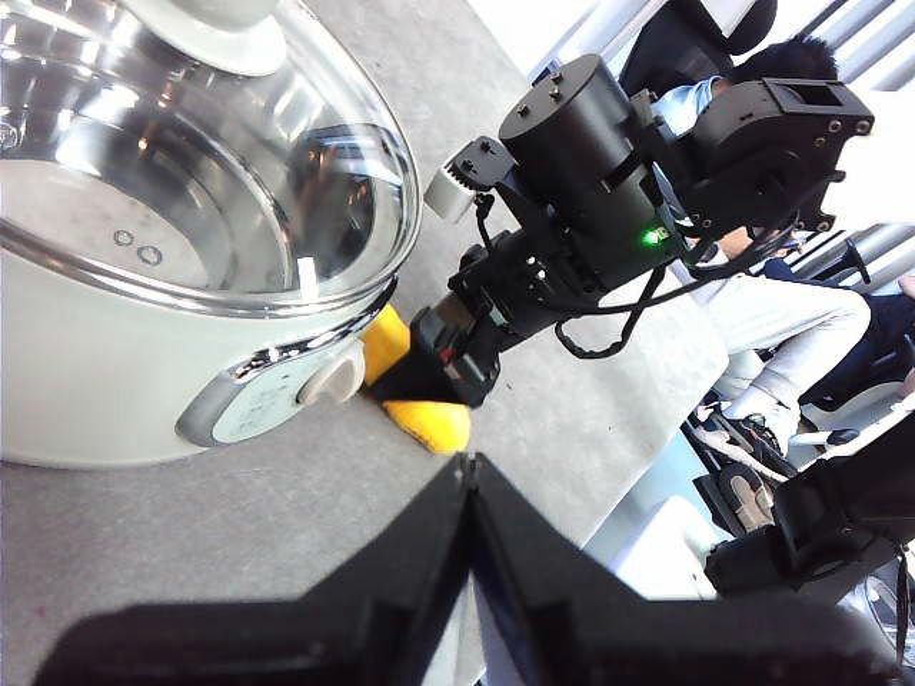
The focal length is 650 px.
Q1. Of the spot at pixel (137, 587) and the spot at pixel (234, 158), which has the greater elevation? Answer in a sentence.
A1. The spot at pixel (234, 158) is higher.

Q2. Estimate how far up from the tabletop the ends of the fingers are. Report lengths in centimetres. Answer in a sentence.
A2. The tips are 21.0 cm up.

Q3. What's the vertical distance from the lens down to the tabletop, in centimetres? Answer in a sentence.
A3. It's 30.0 cm up.

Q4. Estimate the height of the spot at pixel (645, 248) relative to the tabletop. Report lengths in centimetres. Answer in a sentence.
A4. It's 19.3 cm up.

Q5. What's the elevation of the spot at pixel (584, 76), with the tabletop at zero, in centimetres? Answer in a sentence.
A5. Its height is 22.7 cm.

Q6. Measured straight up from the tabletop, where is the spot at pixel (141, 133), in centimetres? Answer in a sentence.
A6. Its height is 4.6 cm.

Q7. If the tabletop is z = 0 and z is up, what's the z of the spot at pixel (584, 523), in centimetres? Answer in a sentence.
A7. Its height is 0.0 cm.

